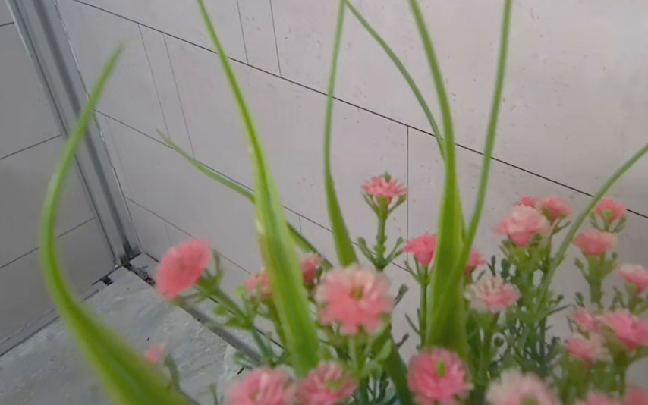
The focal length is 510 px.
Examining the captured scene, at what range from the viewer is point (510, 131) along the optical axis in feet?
0.917

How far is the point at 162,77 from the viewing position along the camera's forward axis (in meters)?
0.528

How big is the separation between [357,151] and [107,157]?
452 millimetres

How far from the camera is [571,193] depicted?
0.273 meters

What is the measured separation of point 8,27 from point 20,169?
16.2 centimetres

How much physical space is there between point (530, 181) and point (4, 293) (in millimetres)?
705

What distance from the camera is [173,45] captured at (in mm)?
487

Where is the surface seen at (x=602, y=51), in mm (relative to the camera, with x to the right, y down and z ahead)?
(136, -68, 221)

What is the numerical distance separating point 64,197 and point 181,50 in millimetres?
348

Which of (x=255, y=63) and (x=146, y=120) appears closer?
(x=255, y=63)

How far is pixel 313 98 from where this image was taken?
381 mm

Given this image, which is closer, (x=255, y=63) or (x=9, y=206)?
(x=255, y=63)

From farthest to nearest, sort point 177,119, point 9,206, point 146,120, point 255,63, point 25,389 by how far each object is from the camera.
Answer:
point 9,206
point 25,389
point 146,120
point 177,119
point 255,63

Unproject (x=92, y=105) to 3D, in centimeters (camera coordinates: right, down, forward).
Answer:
(-25.0, -10.7, 64.8)

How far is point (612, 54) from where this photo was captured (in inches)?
8.58

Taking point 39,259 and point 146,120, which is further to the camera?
point 39,259

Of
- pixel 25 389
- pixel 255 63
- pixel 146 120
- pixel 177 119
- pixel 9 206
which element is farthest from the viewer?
pixel 9 206

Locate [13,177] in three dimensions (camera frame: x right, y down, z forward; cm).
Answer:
(-35.5, -3.6, 71.7)

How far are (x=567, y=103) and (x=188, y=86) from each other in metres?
0.359

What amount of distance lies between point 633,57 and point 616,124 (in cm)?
3.6

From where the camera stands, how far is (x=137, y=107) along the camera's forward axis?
59.7cm

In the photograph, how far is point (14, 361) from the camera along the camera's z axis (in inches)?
27.41

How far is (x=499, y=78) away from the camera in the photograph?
10.44 inches
